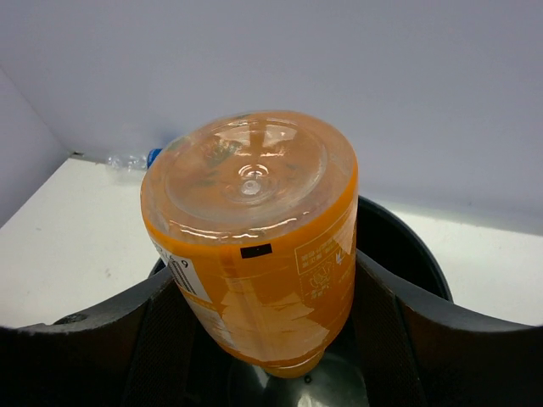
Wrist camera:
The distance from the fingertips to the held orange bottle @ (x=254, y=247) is 67 millimetres.
